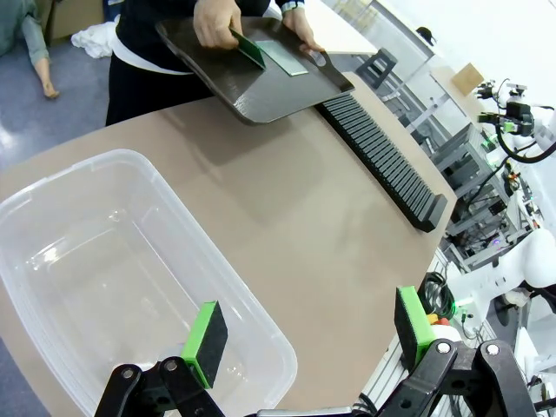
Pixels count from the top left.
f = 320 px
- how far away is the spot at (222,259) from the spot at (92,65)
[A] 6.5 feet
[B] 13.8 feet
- A
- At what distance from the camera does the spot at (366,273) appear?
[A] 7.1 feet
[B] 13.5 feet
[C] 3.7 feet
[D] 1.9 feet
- D
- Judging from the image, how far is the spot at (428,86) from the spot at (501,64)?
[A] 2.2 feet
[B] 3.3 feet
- B
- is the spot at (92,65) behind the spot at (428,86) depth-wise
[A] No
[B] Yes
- A
